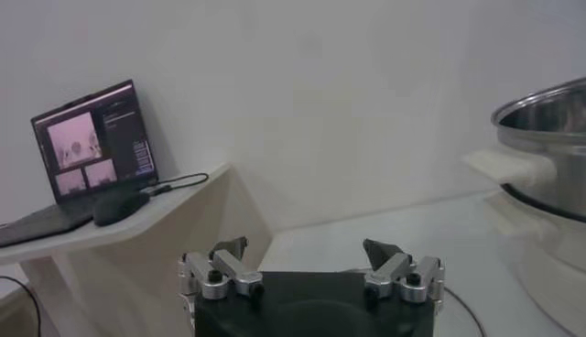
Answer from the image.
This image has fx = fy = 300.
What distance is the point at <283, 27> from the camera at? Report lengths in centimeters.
about 62.6 centimeters
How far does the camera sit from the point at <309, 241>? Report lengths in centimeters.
about 65.8 centimeters
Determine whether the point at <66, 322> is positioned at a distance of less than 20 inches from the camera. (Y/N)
N
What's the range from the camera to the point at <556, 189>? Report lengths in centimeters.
about 25.7 centimeters
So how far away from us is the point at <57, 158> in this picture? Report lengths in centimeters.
about 81.4 centimeters
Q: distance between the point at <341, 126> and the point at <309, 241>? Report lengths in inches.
about 10.2 inches
